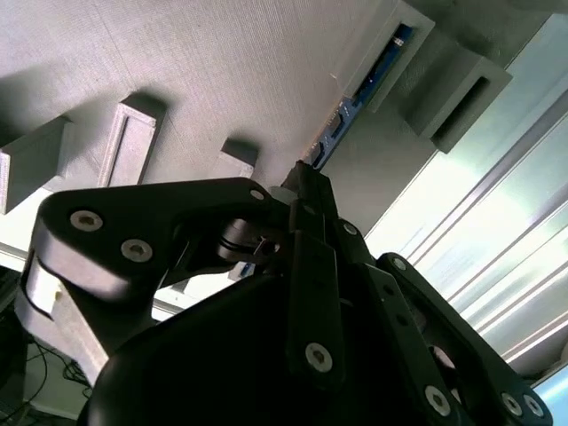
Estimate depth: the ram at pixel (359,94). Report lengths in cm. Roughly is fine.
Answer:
About 13 centimetres.
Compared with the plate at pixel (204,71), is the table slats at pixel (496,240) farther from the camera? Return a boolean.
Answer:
True
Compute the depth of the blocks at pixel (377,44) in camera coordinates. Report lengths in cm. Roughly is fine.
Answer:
About 12 centimetres.
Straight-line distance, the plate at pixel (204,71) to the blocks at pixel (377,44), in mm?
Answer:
About 72 millimetres.
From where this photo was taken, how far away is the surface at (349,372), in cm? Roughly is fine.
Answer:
About 7 centimetres.
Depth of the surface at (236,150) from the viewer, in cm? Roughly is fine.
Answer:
About 16 centimetres.
